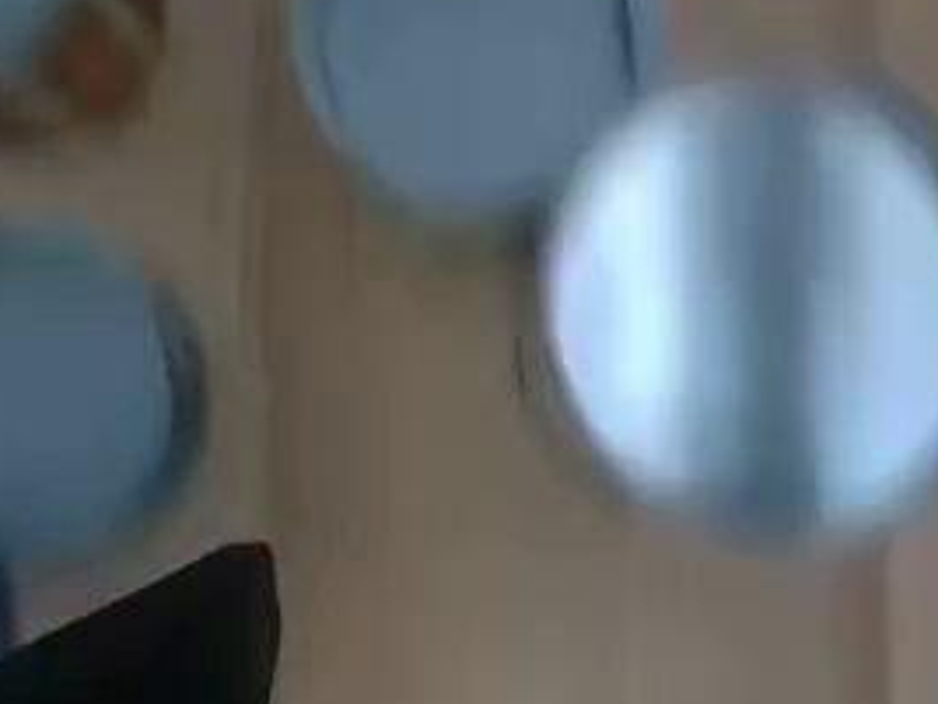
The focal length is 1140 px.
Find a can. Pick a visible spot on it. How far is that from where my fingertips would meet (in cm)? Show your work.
Where the fingertips would meet: pixel (703, 620), depth ≈ 11.0 cm
Can: pixel (775, 281), depth ≈ 16.3 cm
Ahead = object depth - fingertip depth = 16.3 - 11.0 = 5.3 cm
Right of the fingertips ≈ 1.5 cm
Down from the fingertips ≈ -3.9 cm
Straight-line distance = √(ahead² + right² + down²) = √(5.3² + 1.5² + (-3.9)²) = 6.7 cm
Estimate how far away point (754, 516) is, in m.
0.16
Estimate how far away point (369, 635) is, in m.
0.25
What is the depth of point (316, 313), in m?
0.25
